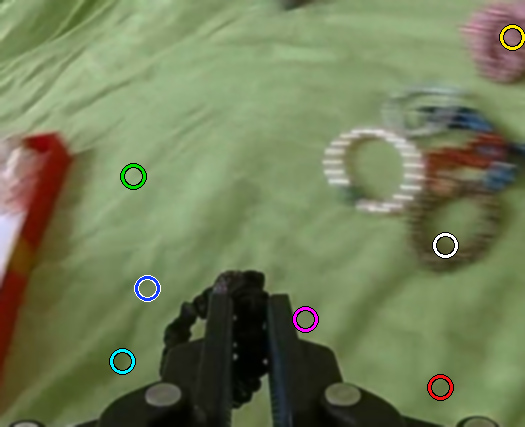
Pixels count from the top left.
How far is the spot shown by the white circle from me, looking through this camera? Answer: 24.3 centimetres
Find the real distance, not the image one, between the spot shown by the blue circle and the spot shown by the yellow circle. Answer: 31.3 centimetres
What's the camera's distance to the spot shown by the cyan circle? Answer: 25.7 centimetres
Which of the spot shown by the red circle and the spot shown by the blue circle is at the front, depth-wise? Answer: The spot shown by the red circle
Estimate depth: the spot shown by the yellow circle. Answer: 27.2 centimetres
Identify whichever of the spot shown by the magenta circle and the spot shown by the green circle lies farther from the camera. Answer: The spot shown by the green circle
